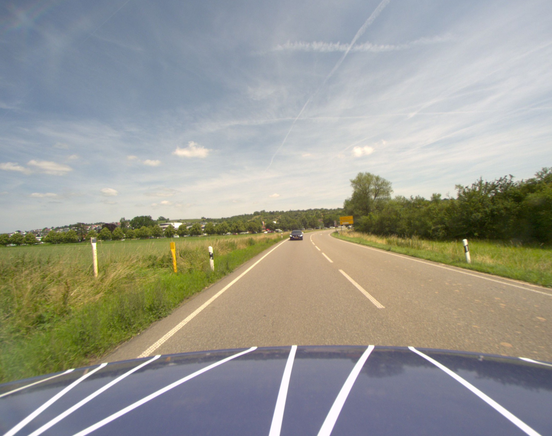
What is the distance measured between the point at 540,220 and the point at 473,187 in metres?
7.91

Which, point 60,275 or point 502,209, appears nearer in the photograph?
point 60,275

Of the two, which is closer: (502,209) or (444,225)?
(502,209)

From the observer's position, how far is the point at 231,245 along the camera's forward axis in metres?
16.3

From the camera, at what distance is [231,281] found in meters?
7.62

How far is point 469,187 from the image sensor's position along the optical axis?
24.1 m

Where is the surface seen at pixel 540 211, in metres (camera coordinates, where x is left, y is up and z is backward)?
(-21.55, 0.58, -16.82)

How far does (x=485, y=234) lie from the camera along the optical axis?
22.3 metres

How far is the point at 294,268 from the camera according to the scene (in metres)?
9.48

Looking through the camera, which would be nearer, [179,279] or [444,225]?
[179,279]

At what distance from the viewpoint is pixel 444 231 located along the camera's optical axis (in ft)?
84.4

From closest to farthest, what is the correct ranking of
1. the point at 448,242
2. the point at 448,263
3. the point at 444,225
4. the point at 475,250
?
the point at 448,263 < the point at 475,250 < the point at 448,242 < the point at 444,225

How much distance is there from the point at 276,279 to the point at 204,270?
230 cm

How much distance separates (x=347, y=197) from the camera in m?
64.7

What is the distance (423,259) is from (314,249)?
28.5 feet

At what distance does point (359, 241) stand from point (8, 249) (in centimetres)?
3424

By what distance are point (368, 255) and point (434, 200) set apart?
79.0 ft

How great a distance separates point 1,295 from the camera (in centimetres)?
530

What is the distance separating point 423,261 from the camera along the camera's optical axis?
31.4 ft

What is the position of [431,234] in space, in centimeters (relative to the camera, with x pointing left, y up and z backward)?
(-2015, -209, -2774)

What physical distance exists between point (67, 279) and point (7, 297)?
1711 mm

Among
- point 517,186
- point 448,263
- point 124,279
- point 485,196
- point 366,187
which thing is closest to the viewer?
point 124,279

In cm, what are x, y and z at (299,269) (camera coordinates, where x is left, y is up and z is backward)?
(-100, -215, -924)
